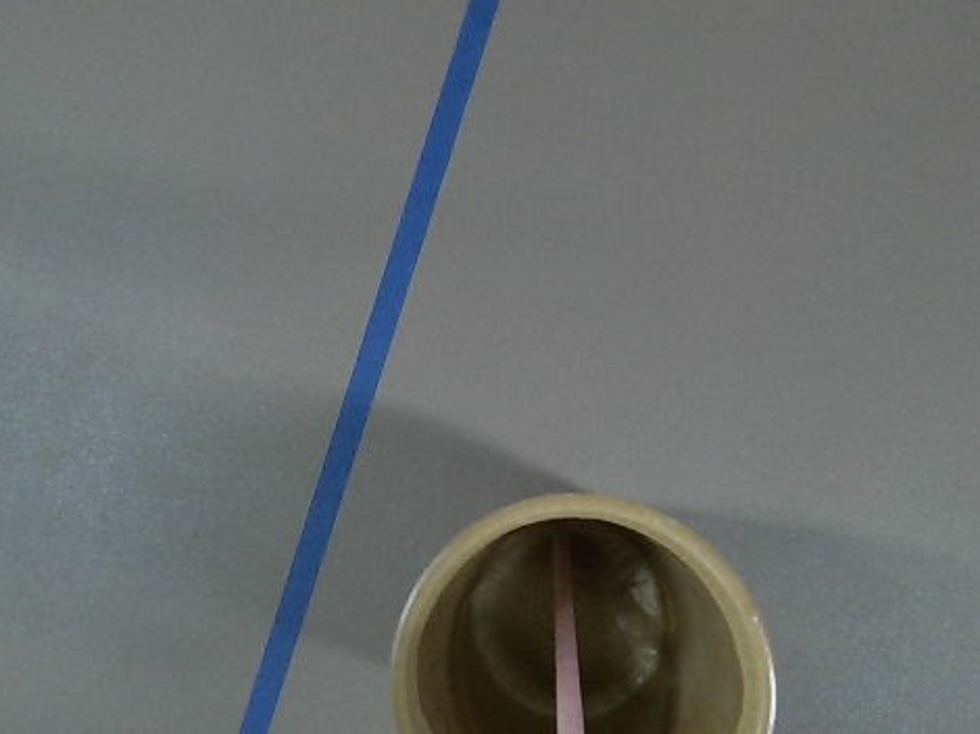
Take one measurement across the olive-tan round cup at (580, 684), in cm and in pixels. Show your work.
Real size ≈ 8.1 cm
Endpoints: (395, 684), (774, 684)
Size in the image = 774 - 395 = 379 px
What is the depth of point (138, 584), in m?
0.35
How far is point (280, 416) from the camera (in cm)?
34.3
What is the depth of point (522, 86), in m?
0.33
